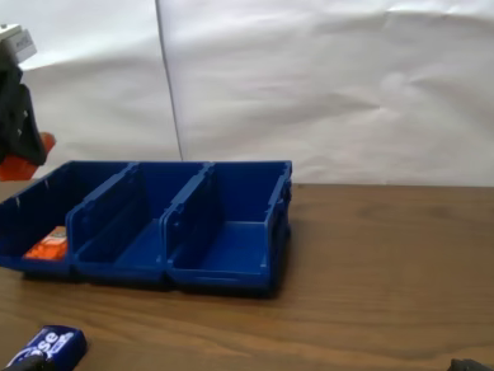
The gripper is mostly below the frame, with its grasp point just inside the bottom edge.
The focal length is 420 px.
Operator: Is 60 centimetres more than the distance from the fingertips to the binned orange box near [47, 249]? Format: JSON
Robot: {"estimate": true}
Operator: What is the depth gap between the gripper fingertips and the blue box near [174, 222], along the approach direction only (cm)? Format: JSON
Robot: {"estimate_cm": 26.9}
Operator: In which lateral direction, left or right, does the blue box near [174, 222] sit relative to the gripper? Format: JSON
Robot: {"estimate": "left"}
